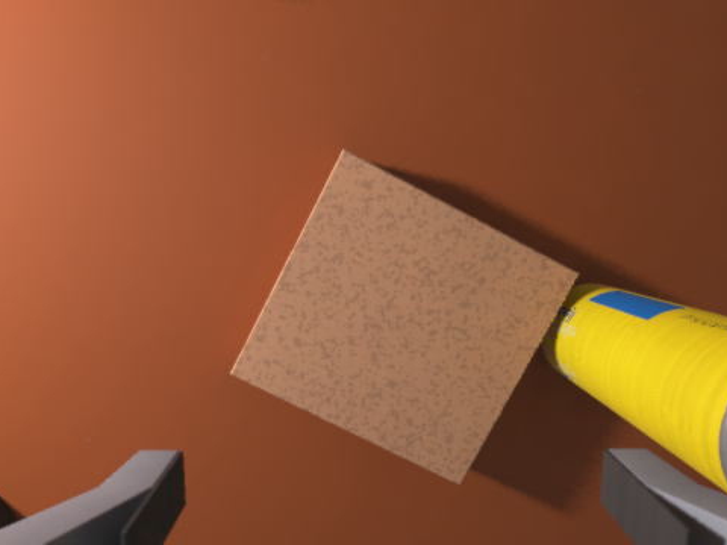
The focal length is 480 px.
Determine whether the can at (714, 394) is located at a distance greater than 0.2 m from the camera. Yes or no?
No

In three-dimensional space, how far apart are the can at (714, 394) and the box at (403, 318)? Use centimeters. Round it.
12 cm

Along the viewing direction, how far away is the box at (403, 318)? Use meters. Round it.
0.23 m

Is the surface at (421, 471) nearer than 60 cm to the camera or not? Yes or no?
Yes

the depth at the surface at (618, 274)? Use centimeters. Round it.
26 cm

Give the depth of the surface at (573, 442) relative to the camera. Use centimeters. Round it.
27 cm

